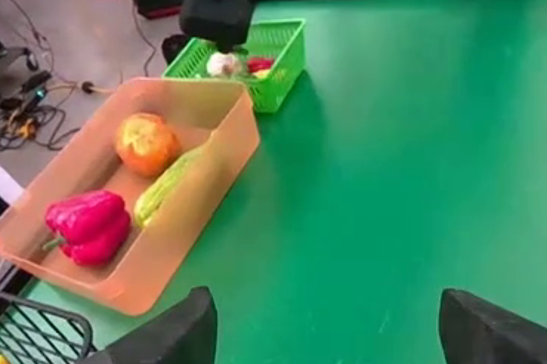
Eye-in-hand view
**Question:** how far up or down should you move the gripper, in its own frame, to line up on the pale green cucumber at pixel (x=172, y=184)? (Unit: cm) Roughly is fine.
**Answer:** 6 cm down.

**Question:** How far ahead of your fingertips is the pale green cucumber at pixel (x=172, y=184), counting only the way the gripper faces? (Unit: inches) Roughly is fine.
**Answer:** 14 in.

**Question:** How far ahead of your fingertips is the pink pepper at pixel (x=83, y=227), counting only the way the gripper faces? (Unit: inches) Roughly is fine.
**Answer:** 13 in.

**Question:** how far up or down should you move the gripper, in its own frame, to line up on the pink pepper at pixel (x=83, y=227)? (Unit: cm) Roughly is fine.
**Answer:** 10 cm down.

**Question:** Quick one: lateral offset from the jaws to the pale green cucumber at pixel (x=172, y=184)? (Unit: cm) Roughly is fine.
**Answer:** 12 cm to the left.

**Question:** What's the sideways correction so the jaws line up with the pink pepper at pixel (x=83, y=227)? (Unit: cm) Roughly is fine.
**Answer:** 20 cm to the left.

